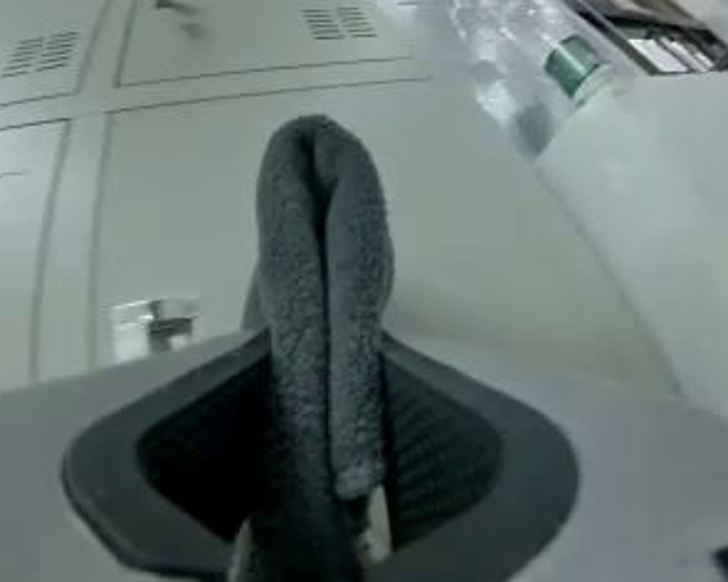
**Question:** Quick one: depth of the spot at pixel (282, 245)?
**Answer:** Around 103 mm.

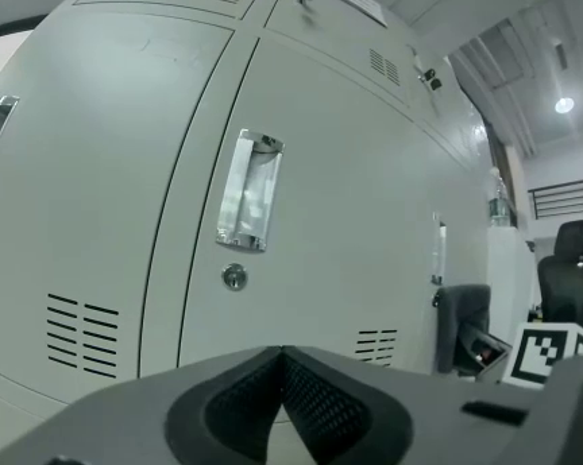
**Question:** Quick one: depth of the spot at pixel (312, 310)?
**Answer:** Around 182 mm.

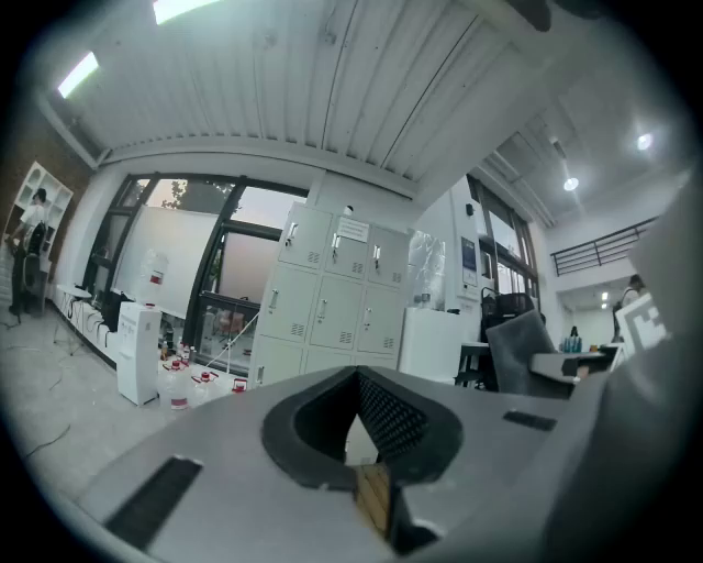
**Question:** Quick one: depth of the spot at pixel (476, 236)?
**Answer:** Around 2152 mm.

